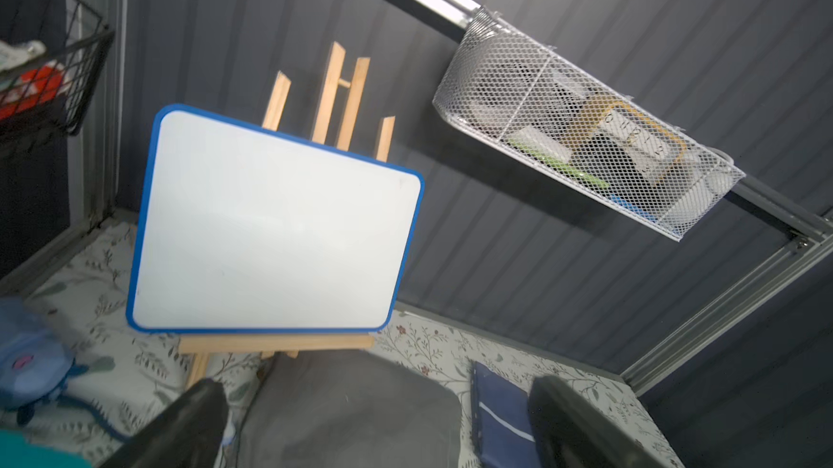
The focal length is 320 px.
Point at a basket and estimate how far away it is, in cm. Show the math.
Pixel: (513, 94)
Edge pixels: (558, 180), (612, 90)
Span in the image = √((612 - 558)² + (180 - 90)²) = 105 px
Real span ≈ 12.6 cm
Depth = focal length × real span / span in the image = 320 × 12.6 / 105 = 38.4 cm
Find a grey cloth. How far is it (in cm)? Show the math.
Pixel: (350, 424)
Edge pixels: (244, 424), (460, 424)
Span in the image = 460 - 244 = 216 px
Real span ≈ 27.0 cm
Depth = focal length × real span / span in the image = 320 × 27.0 / 216 = 40.0 cm
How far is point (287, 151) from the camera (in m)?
0.34
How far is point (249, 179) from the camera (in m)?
0.33
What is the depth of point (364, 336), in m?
0.41
